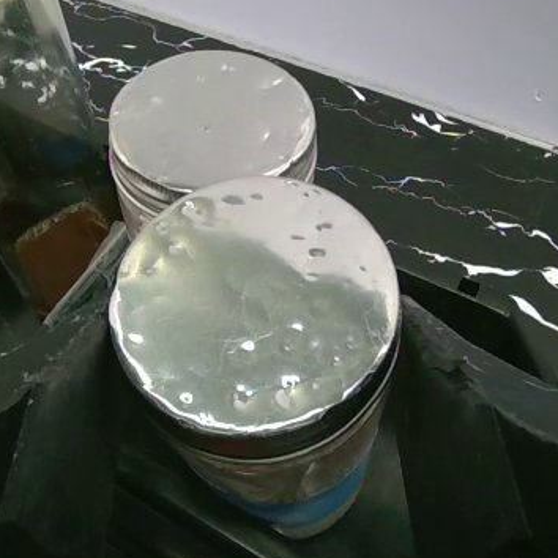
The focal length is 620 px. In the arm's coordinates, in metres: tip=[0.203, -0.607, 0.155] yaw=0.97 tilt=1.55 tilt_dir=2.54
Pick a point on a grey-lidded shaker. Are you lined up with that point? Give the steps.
Grey-lidded shaker: pixel (256, 305)
Spot straight below the gripper: (265, 312)
Gap right in the image ≈ -0.001 m
Gap up in the image ≈ -0.018 m
Image right, in the arm's axes = (cos(yaw), sin(yaw)) = (cos(0.97), sin(0.97)) = (0.565, 0.825)
Image up, in the arm's axes = (-sin(yaw), cos(yaw)) = (-0.825, 0.565)
Move = gap right * image right + gap up * image up = -0.001 * (0.565, 0.825) + (-0.018) * (-0.825, 0.565) = (0.014, -0.011) m
Target = tip + move = (0.203, -0.607) + (0.014, -0.011) = (0.217, -0.618) m
Length of the move = sqrt(0.014^2 + (-0.011)^2) = 0.018 m
Lined up (within 0.02 m)? 0.018 < 0.02, so yes
